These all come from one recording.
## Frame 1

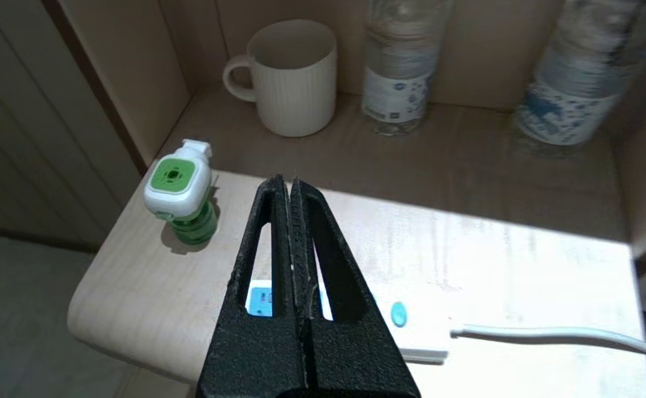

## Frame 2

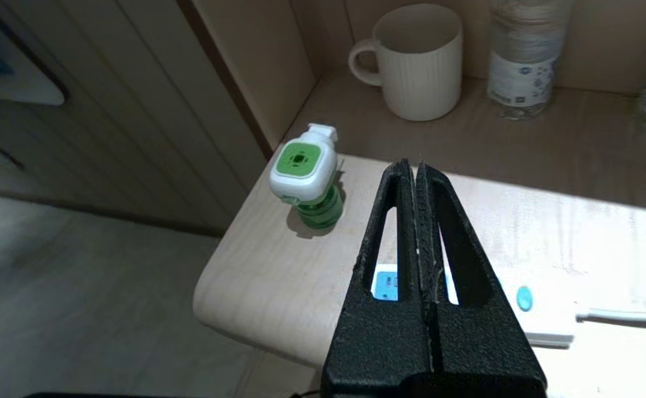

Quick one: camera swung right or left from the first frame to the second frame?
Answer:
left
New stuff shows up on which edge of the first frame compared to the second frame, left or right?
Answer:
right
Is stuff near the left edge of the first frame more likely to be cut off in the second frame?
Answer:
no
